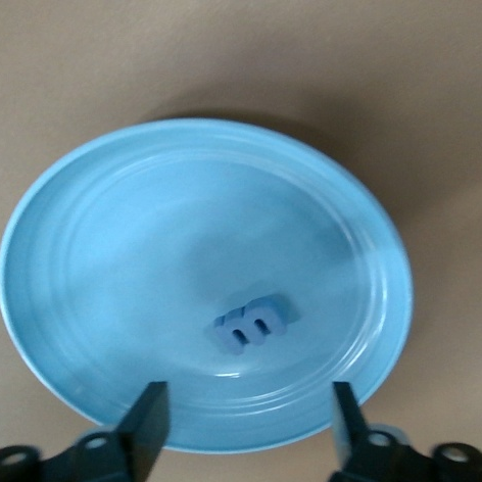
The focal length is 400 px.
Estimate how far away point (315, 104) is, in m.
0.17
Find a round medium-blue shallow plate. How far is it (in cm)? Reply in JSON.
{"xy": [67, 194], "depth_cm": 17.0}
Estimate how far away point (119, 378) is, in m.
0.22
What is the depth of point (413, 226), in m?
0.20
